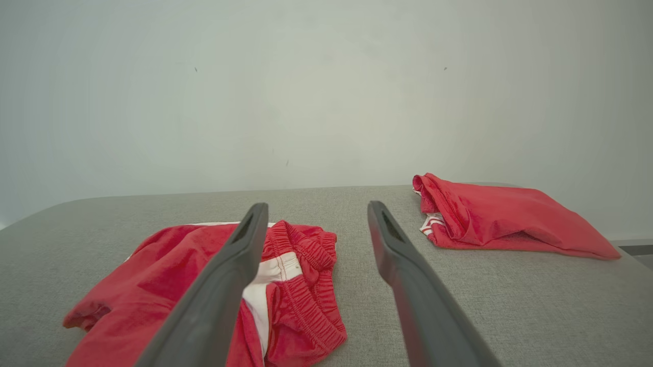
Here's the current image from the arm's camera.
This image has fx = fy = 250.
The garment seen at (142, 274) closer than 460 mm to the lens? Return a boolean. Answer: True
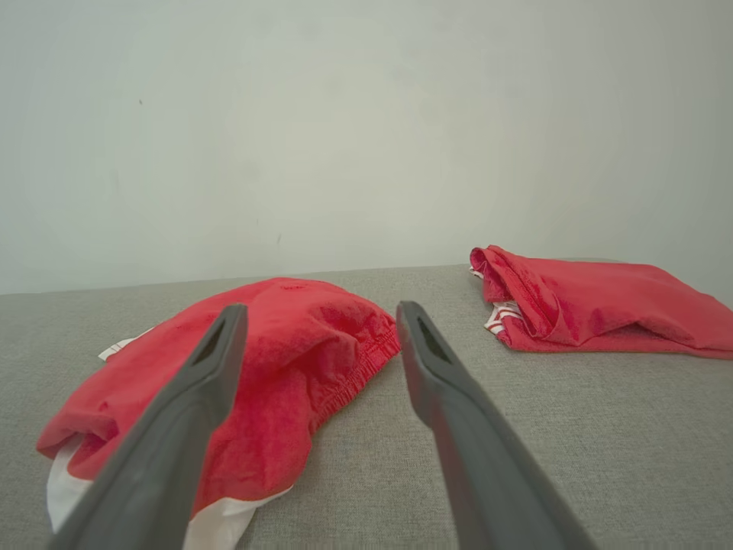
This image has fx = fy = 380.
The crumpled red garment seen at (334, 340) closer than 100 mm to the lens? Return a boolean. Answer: False
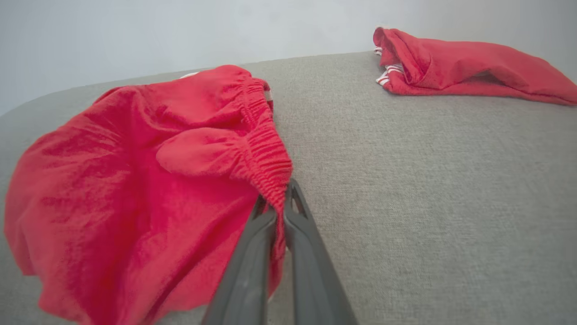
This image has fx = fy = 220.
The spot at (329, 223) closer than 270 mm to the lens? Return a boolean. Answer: True
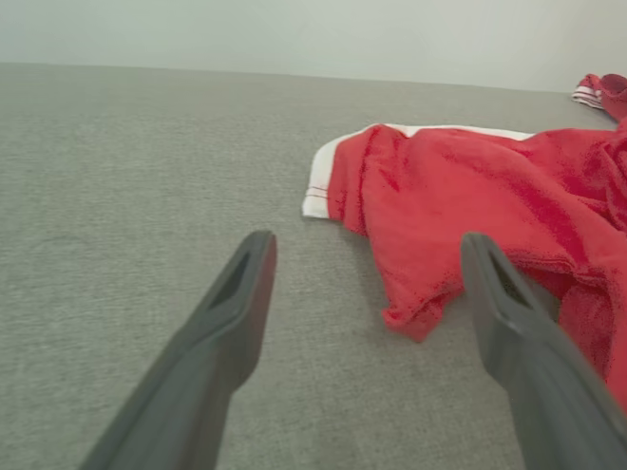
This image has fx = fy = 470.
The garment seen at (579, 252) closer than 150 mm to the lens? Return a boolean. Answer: False
